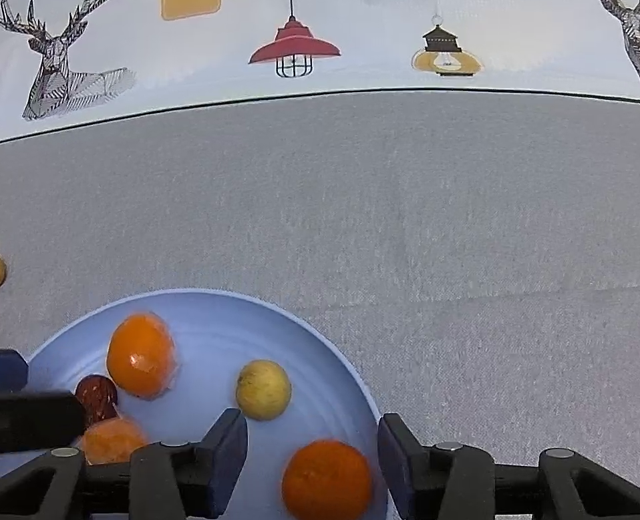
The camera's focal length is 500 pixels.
1. Would the blue plate @ (x=357, y=385) be more than 50cm from the camera in this shot?
no
2. How far away does the yellowish round fruit @ (x=264, y=388) sit from the point where this was shot?
about 21.4cm
3. Give me the range from the camera to the dark red date @ (x=96, y=392).
about 22.2cm
4. Looking at this photo, is the spot at (x=379, y=359) or the spot at (x=467, y=121) farther from where the picture was taken?
the spot at (x=467, y=121)
5. Which one is closer to the lens, the spot at (x=601, y=55) or the spot at (x=606, y=442), in this image?
the spot at (x=606, y=442)
6. Can you tell how far the spot at (x=396, y=253) is from the camera?
about 28.8cm
